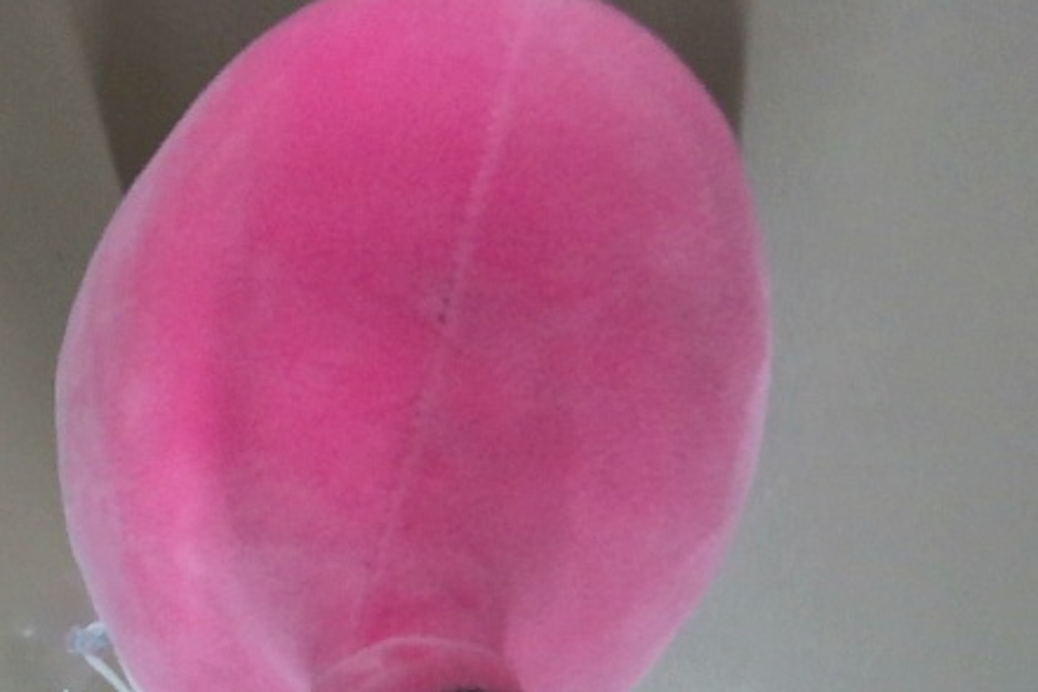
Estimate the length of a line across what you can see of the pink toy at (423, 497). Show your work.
True size ≈ 10.9 cm
Edge pixels: (83, 289), (665, 646)
Apparent size = √((665 - 83)² + (646 - 289)²) = 683 px
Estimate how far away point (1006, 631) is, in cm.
29.3
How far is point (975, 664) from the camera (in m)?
0.306
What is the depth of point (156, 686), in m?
0.141
